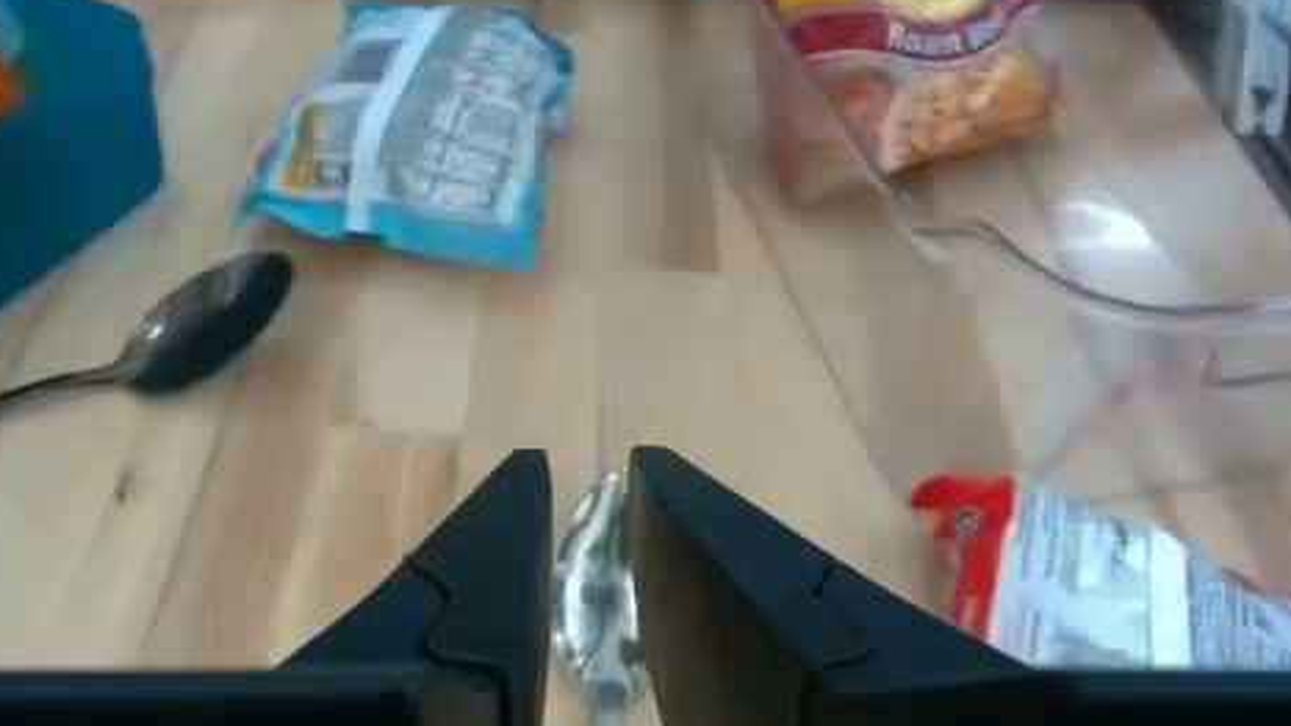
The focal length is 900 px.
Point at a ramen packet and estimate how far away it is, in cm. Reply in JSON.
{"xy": [405, 151], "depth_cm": 32.5}
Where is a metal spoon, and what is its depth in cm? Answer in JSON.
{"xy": [597, 633], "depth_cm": 23.3}
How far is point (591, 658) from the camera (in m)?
0.232
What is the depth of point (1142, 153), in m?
0.383
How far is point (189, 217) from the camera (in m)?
0.358
